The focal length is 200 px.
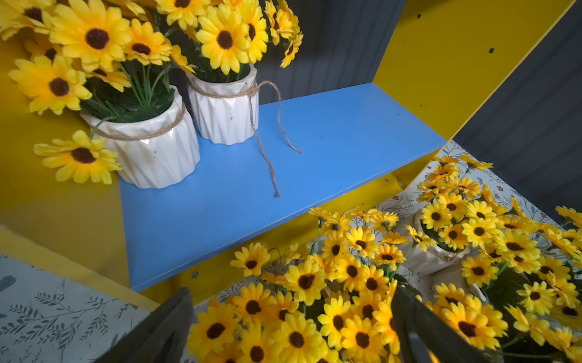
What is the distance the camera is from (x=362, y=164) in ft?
1.001

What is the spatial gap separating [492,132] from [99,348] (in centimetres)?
96.3

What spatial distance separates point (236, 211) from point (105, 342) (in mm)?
237

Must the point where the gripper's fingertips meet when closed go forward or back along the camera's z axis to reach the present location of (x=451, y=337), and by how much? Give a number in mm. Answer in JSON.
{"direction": "back", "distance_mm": 31}

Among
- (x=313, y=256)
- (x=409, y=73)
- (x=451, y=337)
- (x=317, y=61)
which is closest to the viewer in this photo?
(x=451, y=337)

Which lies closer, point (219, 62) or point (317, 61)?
point (219, 62)

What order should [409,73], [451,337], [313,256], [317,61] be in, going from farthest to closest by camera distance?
1. [317,61]
2. [409,73]
3. [313,256]
4. [451,337]

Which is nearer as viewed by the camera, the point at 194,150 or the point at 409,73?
the point at 194,150

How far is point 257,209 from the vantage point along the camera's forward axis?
23.6cm

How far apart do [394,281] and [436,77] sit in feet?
1.106

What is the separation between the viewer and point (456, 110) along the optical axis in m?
0.346

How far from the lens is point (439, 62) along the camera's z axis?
1.140 feet

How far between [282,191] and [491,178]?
62.4 cm

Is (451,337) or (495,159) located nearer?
(451,337)

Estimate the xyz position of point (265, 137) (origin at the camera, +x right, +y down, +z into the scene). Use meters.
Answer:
(-0.039, -0.062, 0.309)

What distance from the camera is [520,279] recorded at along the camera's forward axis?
261mm

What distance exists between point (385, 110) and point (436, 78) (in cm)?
9.2

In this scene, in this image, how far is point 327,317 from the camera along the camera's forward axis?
0.191 meters

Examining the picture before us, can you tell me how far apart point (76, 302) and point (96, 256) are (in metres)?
0.229

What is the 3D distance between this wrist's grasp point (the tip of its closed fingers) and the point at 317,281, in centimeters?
9.2

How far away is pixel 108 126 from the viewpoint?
17.2 cm

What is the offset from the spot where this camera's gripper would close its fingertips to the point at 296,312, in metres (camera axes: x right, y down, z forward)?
(0.005, 0.057, 0.083)

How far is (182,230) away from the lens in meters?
0.209

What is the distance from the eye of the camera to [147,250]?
0.193 m

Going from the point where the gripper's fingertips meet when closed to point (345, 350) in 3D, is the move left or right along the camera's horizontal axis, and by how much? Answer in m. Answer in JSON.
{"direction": "right", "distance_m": 0.051}

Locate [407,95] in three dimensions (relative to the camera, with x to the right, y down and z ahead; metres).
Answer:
(0.236, -0.162, 0.412)

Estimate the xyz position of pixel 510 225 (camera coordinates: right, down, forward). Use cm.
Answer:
(28.6, 5.3, 26.4)
